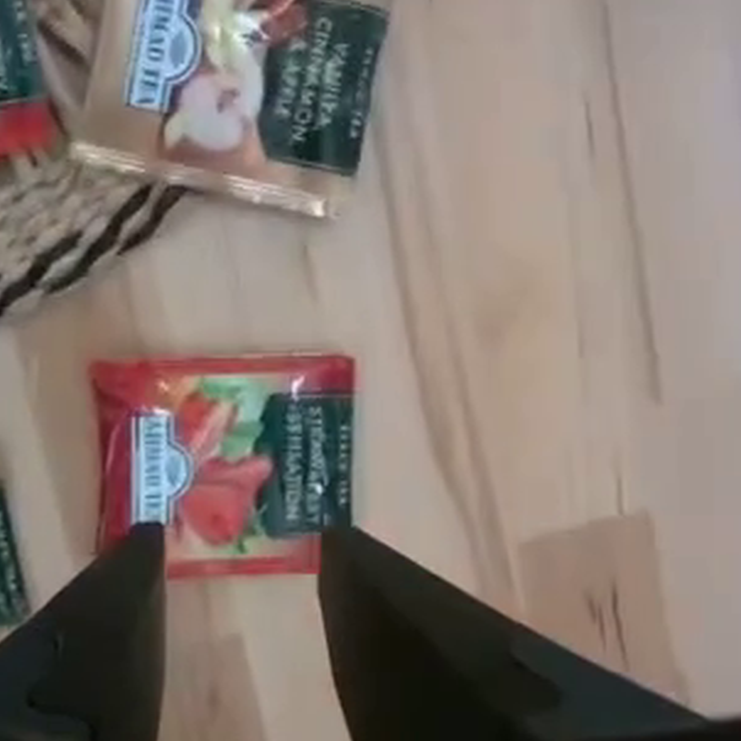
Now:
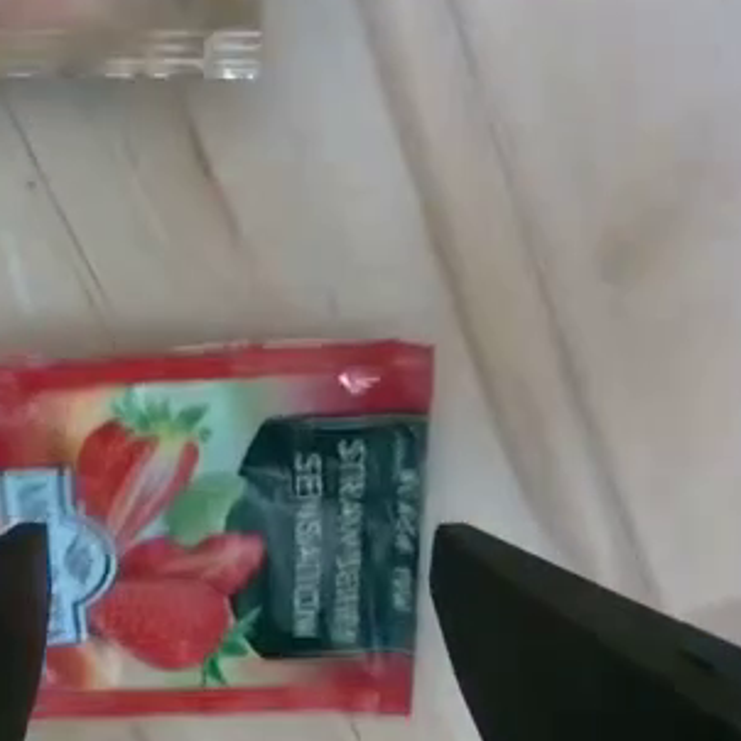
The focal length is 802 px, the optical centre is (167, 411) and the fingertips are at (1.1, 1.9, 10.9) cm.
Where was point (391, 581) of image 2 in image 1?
[337, 490]
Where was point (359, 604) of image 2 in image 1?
[320, 503]
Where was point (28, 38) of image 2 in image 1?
[252, 184]
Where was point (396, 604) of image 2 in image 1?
[340, 503]
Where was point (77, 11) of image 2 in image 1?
[275, 178]
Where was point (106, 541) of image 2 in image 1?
[188, 459]
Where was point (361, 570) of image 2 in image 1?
[321, 482]
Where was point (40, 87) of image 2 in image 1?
[245, 206]
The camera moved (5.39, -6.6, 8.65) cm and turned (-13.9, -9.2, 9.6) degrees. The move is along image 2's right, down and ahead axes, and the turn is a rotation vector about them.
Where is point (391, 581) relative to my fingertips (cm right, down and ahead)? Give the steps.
Same point in image 1: (337, 490)
Lens distortion: small
Corrected for the turn = (337, 490) rotated by (13.9, 9.2, -9.6) degrees = (475, 251)
Shift in y = 251 - 581 = -330 px
Pixels from centre = 251 - 411 = -160 px
Depth = (focal length * move down - pixels from centre * move ahead) / shift = (802 * (-6.6) - (-160) * 8.65) / (-330) = (-5293.2 - (-1384)) / (-330) = -3909.2 / (-330) = 11.8 cm
Right of the camera = (x - centre x) * depth / focal length = (391 - 167) * 11.8 / 802 = 3.3 cm
Down from the camera = (y - centre y) * depth / focal length = (581 - 411) * 11.8 / 802 = 2.5 cm
From the fingertips = (right, down, depth) - fingertips = (3.3, 2.5, 11.8) - (1.1, 1.9, 10.9) = (2.2, 0.6, 0.9) cm
Would the fingertips close on that exact spot? maybe
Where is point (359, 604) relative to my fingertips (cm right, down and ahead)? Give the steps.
Same point in image 1: (320, 503)
Lens distortion: small
Corrected for the turn = (320, 503) rotated by (13.9, 9.2, -9.6) degrees = (458, 268)
Shift in y = 268 - 604 = -336 px
Pixels from centre = 268 - 411 = -143 px
Depth = (focal length * move down - pixels from centre * move ahead) / shift = (802 * (-6.6) - (-143) * 8.65) / (-336) = (-5293.2 - (-1236.95)) / (-336) = -4056.25 / (-336) = 12.1 cm
Right of the camera = (x - centre x) * depth / focal length = (359 - 167) * 12.1 / 802 = 2.9 cm
Down from the camera = (y - centre y) * depth / focal length = (604 - 411) * 12.1 / 802 = 2.9 cm
From the fingertips = (right, down, depth) - fingertips = (2.9, 2.9, 12.1) - (1.1, 1.9, 10.9) = (1.8, 1.0, 1.2) cm
Would the fingertips close on that exact spot? maybe
